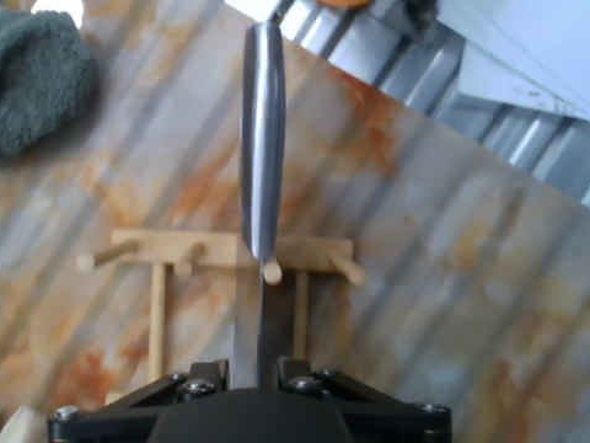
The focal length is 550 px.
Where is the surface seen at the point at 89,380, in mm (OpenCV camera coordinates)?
(-140, 108, 371)

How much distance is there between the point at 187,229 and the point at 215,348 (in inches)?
3.29

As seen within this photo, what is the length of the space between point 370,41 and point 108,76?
0.17 meters

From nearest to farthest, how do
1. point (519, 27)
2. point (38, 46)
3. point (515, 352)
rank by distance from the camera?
1. point (38, 46)
2. point (519, 27)
3. point (515, 352)

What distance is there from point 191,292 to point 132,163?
0.10 m

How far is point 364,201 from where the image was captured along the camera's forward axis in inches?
14.75

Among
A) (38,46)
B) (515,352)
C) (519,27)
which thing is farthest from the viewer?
(515,352)

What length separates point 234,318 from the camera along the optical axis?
1.236 feet

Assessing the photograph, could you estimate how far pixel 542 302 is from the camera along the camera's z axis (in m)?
0.39

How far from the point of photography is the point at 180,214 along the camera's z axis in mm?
366

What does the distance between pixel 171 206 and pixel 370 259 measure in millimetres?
138

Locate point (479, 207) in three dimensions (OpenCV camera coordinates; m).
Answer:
(0.123, -0.010, 0.380)

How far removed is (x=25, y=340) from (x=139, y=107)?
17.4 cm

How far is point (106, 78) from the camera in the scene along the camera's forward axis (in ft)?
1.17

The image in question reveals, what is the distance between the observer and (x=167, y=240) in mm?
354

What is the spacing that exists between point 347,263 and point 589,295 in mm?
195

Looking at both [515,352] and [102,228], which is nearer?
[102,228]

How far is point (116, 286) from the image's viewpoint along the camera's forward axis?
0.37 metres

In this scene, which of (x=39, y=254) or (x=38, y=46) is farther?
(x=39, y=254)

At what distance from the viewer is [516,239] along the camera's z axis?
38.4cm

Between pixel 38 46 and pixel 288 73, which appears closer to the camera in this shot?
pixel 38 46

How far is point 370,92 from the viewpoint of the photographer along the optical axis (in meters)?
0.37

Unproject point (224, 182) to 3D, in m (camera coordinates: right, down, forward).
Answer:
(-0.047, -0.026, 0.367)
